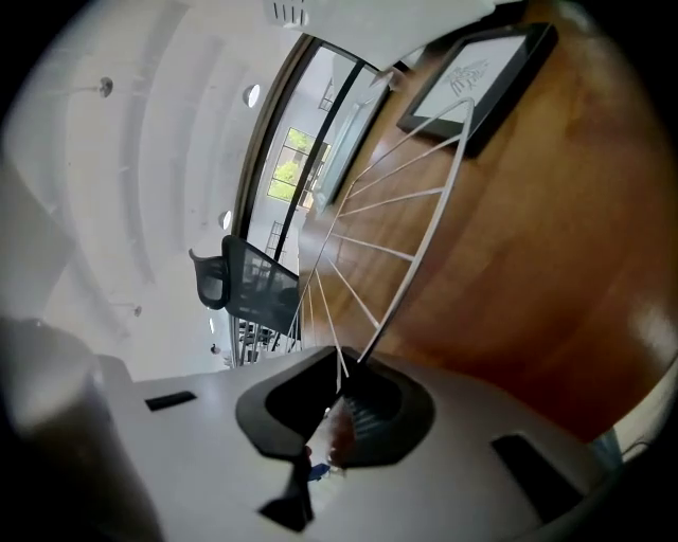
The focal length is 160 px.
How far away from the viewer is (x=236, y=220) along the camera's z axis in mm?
575

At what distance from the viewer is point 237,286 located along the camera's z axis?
0.608m

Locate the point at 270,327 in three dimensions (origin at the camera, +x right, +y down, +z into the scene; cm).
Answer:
(-35.7, 32.3, 78.0)

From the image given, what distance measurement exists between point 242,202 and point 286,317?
0.527m

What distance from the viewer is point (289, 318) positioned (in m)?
0.708

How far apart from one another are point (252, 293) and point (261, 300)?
4.7cm

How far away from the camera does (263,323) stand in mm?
764

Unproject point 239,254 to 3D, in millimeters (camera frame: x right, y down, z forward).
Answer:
(-346, -44, 511)

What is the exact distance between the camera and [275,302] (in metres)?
0.647

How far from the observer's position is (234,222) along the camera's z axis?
579mm

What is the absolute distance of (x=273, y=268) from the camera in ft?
1.765

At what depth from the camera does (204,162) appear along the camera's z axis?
9.473 feet

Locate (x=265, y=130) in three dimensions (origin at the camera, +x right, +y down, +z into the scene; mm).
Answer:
(-240, -452, 405)

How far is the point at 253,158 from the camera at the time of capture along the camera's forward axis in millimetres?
452
